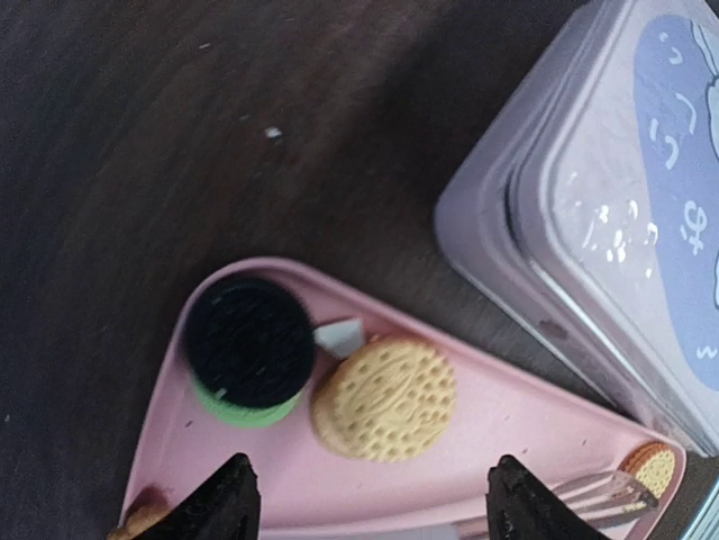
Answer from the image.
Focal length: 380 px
The estimated distance from the round tan cookie seen at (x=383, y=398) to the black cookie seen at (x=248, y=342) is 5.0 centimeters.
The span of the black cookie seen at (x=248, y=342) from edge to edge is 4.5 centimeters.
The black cookie seen at (x=248, y=342) lies at roughly 11.7 centimeters from the camera.
